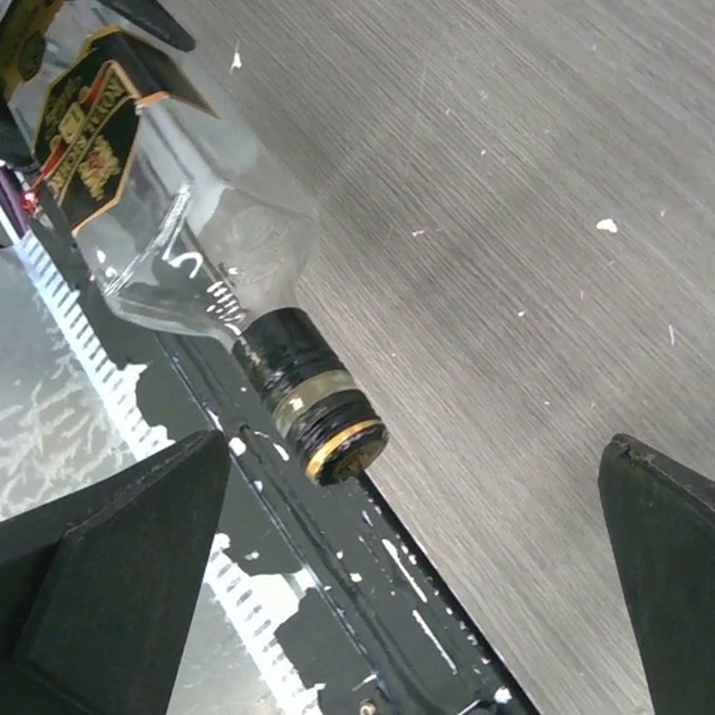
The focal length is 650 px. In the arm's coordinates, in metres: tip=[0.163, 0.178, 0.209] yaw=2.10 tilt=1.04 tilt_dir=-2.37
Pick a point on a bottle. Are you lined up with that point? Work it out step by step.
Bottle: pixel (180, 204)
Going straight down, the gripper lands at: (561, 442)
Error right in the image ≈ -0.084 m
Error up in the image ≈ 0.075 m
Image right, in the arm's axes = (cos(yaw), sin(yaw)) = (cos(2.10), sin(2.10)) = (-0.505, 0.863)
Image up, in the arm's axes = (-sin(yaw), cos(yaw)) = (-0.863, -0.505)
Move = error right · image right + error up · image up = -0.084 · (-0.505, 0.863) + 0.075 · (-0.863, -0.505) = (-0.022, -0.110) m
Goal = tip + move = (0.163, 0.178) + (-0.022, -0.110) = (0.141, 0.068) m
Length of the move = √((-0.022)² + (-0.110)²) = 0.112 m
Lined up (within 0.02 m)? 0.112 ≥ 0.02, so no
